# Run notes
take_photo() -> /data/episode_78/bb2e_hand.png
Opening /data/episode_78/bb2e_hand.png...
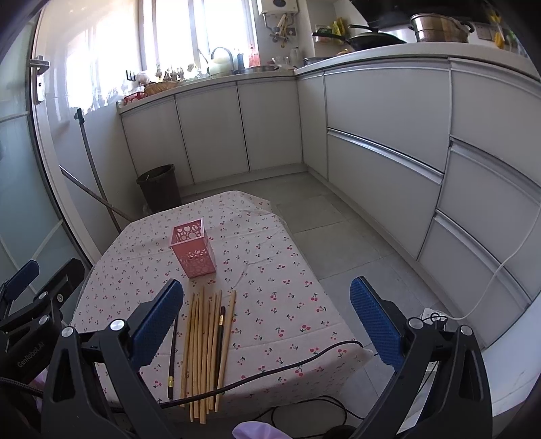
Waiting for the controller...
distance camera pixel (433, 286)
Around 54.1cm.

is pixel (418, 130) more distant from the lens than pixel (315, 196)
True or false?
false

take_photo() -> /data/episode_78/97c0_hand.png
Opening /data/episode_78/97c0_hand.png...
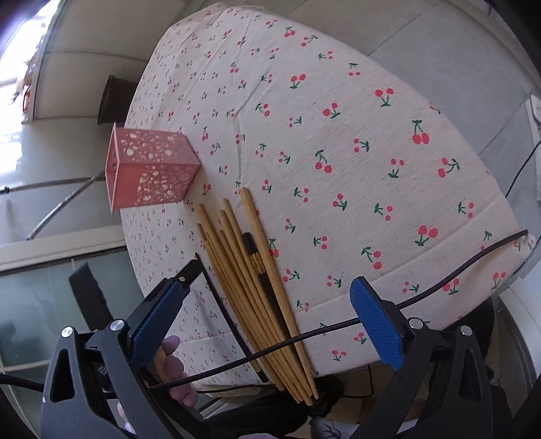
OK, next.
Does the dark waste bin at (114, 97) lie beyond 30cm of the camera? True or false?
true

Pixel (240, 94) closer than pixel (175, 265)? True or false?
true

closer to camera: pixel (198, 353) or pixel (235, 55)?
Pretty sure it's pixel (235, 55).

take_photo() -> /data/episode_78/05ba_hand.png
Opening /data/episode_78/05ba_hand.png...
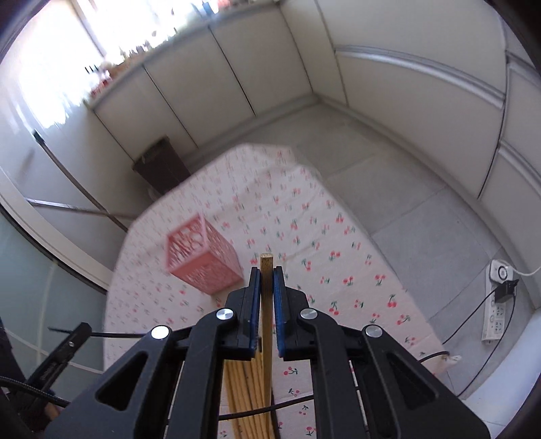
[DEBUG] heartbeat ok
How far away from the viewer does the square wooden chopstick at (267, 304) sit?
Close to 12.0cm.

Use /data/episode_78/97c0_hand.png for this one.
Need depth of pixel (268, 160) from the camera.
It's 17.6cm away.

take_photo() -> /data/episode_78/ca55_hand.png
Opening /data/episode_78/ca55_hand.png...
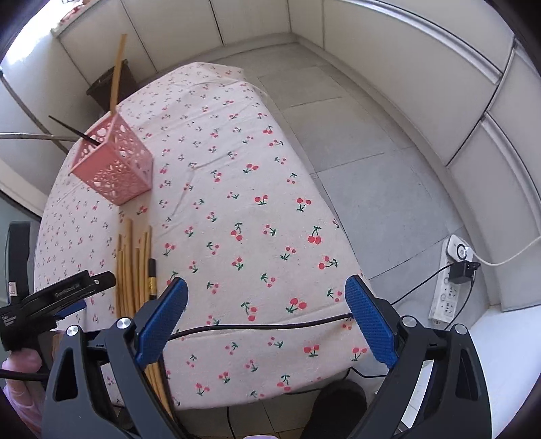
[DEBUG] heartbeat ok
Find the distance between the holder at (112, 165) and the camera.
It's roughly 18.6cm from the lens.

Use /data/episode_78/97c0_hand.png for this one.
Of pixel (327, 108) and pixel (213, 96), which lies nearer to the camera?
The nearer one is pixel (327, 108).

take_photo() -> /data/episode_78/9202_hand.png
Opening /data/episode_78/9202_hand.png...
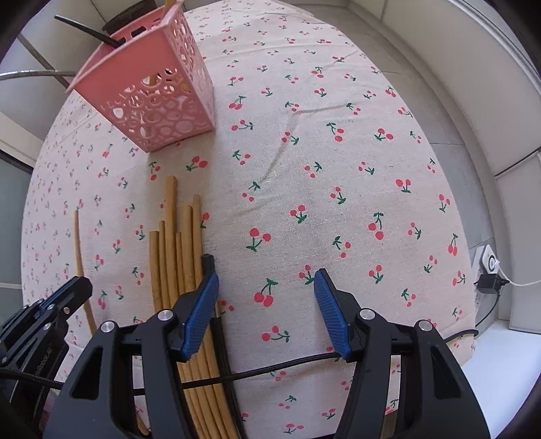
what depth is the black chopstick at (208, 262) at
Its depth is about 13.1cm.

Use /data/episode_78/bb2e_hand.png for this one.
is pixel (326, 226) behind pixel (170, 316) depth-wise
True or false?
true

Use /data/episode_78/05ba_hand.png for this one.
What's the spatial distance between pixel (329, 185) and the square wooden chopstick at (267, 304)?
I'd say 67.5cm.

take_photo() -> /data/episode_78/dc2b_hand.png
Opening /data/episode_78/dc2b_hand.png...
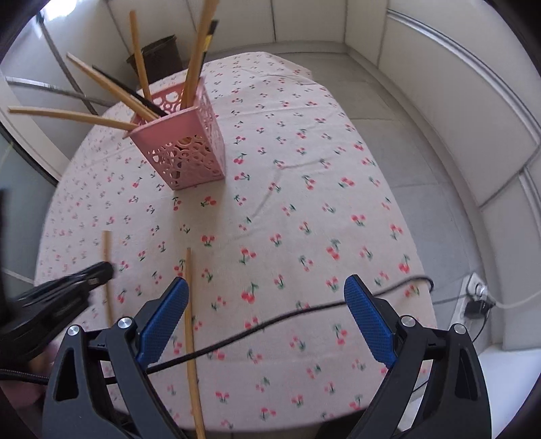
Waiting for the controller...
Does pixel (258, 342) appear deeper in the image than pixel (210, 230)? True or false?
false

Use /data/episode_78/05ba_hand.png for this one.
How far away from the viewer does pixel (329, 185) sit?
I'd estimate 72.8cm.

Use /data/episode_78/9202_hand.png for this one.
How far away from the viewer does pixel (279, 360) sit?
It's 11.7cm away.

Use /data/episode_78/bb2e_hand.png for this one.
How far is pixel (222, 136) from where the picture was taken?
Maybe 127.7cm.

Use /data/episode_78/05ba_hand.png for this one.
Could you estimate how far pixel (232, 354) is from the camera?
Its depth is about 6.0cm.

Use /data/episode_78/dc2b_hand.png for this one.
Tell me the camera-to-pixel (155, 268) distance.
19.7cm or so.

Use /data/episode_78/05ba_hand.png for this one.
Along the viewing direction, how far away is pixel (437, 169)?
The depth is 53.4cm.

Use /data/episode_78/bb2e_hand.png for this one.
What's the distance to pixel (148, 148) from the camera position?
It's roughly 117.8cm from the lens.

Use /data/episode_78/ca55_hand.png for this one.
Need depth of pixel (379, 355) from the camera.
I'd estimate 6.3cm.

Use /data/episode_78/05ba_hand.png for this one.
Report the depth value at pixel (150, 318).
Estimated at 34.1cm.

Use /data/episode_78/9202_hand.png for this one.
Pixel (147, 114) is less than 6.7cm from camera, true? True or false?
false

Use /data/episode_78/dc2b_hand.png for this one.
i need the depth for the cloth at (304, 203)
It's 21.0cm away.

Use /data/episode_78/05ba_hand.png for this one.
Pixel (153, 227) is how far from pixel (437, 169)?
roughly 93.6cm

